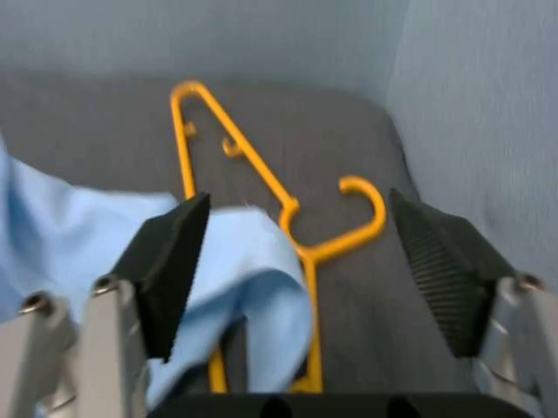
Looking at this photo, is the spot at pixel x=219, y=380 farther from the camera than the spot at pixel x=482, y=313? Yes.
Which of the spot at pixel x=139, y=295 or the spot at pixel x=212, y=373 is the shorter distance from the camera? spot at pixel x=139, y=295
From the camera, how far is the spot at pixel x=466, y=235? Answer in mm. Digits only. 93
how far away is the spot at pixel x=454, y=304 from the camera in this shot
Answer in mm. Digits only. 88
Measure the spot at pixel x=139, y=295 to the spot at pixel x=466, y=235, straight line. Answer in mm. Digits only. 104
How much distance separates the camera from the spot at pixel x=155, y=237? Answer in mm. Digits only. 96
